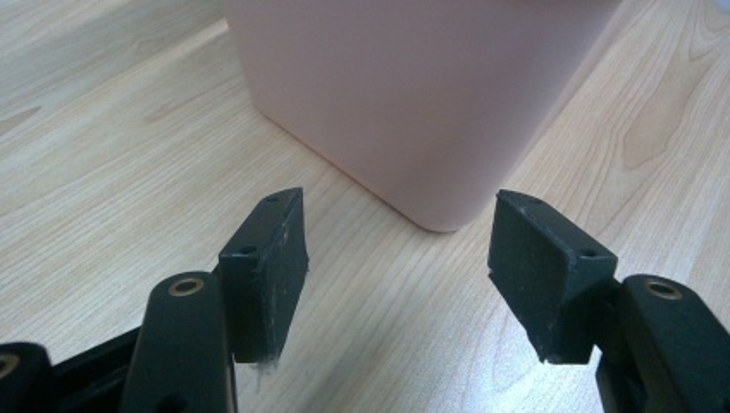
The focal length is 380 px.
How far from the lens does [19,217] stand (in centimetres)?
18.0

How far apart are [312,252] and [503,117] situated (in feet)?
0.344

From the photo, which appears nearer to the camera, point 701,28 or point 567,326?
point 567,326

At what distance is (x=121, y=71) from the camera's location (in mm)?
233

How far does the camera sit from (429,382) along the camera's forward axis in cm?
15.1

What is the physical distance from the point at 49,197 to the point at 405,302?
184 millimetres

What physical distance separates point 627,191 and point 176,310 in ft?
0.739

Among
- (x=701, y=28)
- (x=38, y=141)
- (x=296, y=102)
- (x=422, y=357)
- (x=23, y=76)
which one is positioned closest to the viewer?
(x=422, y=357)

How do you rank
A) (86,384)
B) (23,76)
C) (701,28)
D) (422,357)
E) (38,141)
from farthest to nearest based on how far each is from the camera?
1. (701,28)
2. (23,76)
3. (38,141)
4. (422,357)
5. (86,384)

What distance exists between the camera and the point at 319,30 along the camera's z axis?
0.120 m

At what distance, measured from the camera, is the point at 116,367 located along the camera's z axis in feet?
0.210

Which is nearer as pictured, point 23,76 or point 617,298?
point 617,298

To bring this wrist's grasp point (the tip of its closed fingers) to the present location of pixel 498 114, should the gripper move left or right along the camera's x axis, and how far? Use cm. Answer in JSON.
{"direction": "right", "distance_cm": 3.0}

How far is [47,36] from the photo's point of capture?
0.246 metres

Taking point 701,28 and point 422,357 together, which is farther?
point 701,28

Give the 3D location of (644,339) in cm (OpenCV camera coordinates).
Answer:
(4.4, 2.1, 5.9)

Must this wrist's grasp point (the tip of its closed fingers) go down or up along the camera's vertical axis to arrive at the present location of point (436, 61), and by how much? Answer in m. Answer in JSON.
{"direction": "up", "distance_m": 0.043}

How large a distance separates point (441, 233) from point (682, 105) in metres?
0.191

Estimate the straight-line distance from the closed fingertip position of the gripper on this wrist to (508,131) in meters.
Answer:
0.047

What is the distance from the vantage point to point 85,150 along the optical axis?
20.1 cm

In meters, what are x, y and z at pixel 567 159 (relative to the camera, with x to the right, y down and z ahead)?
(0.115, -0.027, 0.212)

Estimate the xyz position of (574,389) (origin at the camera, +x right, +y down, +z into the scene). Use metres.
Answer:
(0.085, 0.075, 0.151)

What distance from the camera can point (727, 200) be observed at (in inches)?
7.94

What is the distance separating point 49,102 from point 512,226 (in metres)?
0.262

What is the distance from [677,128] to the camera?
22.8 cm

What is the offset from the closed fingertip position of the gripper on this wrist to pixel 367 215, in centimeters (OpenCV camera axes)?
(-0.8, -0.3, 7.5)

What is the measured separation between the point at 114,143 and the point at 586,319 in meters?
0.231
